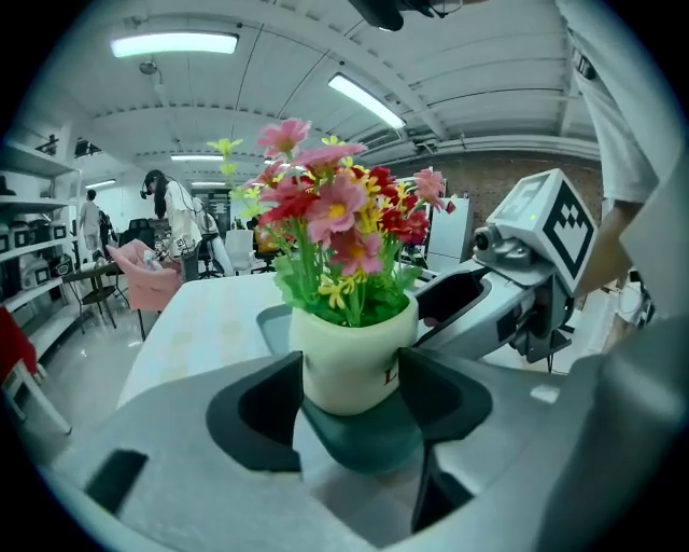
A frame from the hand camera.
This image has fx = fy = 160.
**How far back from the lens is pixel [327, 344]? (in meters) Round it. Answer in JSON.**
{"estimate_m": 0.09}

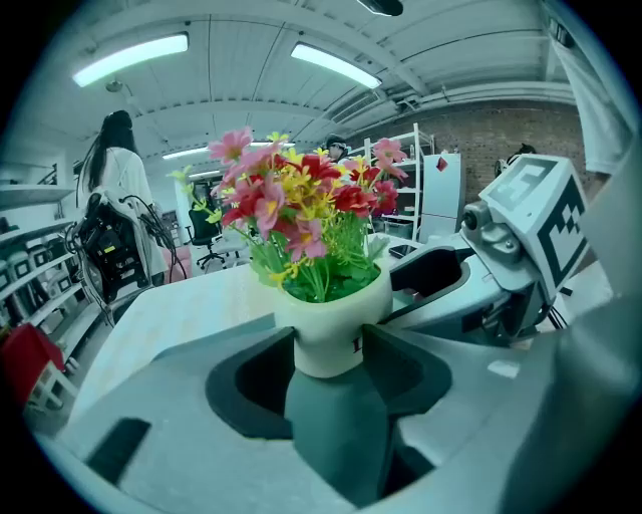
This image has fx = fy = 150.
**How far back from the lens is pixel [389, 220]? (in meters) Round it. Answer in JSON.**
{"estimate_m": 2.69}

